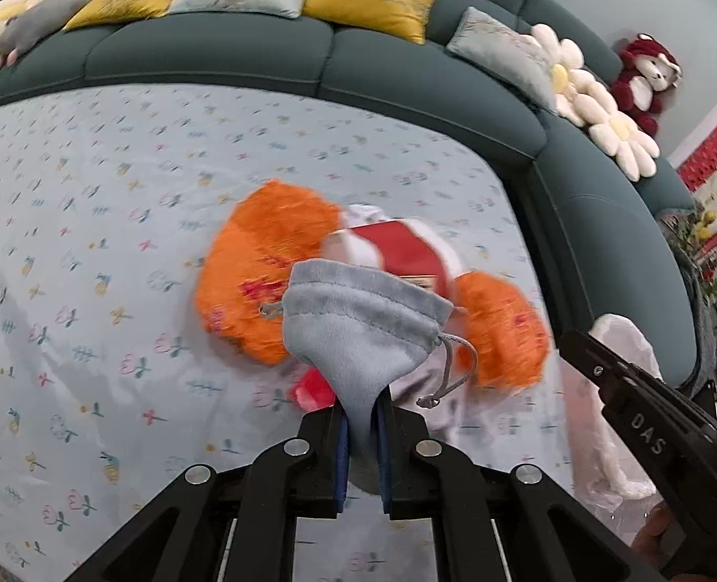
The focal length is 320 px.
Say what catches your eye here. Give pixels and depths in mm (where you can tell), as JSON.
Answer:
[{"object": "grey pouch", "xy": [362, 326], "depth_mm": 113}, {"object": "bench", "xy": [73, 222]}]

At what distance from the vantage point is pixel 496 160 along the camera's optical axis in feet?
2.87

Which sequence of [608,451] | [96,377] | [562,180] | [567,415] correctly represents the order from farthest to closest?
[562,180] → [567,415] → [608,451] → [96,377]

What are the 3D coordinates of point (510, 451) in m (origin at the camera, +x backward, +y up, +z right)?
(-0.223, -0.132, 0.125)

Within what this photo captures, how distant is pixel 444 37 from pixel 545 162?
619 mm

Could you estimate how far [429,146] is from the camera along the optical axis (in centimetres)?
40.4

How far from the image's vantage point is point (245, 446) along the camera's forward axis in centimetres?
17.5

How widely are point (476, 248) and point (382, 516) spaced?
0.881 feet

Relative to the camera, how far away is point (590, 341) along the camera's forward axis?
0.14 meters

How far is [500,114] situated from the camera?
2.507 ft

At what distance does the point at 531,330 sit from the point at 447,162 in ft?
0.90

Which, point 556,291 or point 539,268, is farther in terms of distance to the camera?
point 539,268

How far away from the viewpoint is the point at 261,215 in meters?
0.23

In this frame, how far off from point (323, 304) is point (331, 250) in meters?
0.08

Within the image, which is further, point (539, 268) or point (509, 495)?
point (539, 268)

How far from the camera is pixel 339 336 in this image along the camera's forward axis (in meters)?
0.11

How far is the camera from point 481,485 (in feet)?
0.20

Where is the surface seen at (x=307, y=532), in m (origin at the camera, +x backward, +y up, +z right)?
(-0.157, -0.148, -0.032)
